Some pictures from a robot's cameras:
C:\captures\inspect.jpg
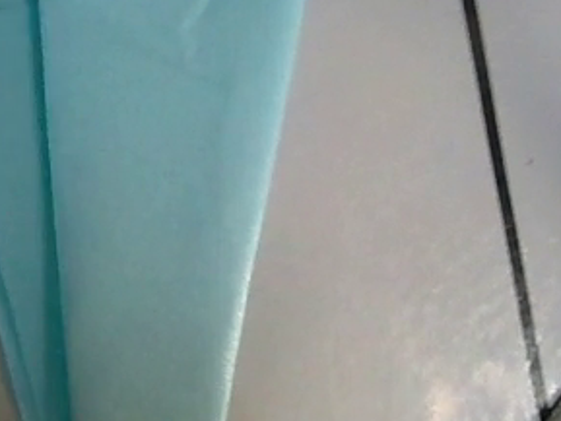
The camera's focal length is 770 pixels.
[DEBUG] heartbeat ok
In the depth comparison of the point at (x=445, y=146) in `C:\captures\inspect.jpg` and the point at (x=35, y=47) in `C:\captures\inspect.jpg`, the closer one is the point at (x=35, y=47) in `C:\captures\inspect.jpg`.
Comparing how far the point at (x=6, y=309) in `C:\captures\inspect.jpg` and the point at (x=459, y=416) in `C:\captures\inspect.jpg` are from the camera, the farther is the point at (x=459, y=416) in `C:\captures\inspect.jpg`.
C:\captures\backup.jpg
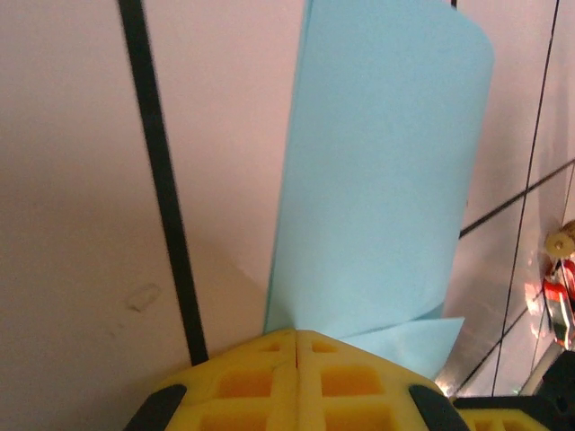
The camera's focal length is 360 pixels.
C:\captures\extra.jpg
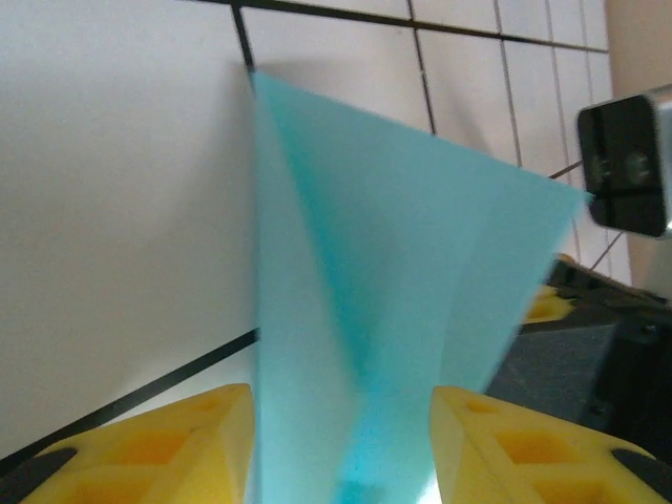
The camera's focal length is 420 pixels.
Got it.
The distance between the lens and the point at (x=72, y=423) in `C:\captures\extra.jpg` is 9.4 centimetres.
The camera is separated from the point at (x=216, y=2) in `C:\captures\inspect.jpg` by 8.5 centimetres.
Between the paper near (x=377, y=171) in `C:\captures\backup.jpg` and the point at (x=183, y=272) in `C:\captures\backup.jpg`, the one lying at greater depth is the paper near (x=377, y=171) in `C:\captures\backup.jpg`.
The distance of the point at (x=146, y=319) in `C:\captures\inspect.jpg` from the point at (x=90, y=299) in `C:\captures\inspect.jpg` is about 0.7 centimetres.
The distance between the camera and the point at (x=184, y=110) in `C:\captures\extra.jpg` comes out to 11.4 centimetres.
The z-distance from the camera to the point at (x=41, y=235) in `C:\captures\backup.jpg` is 5.2 centimetres.
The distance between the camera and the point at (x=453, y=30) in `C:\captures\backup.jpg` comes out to 11.3 centimetres.
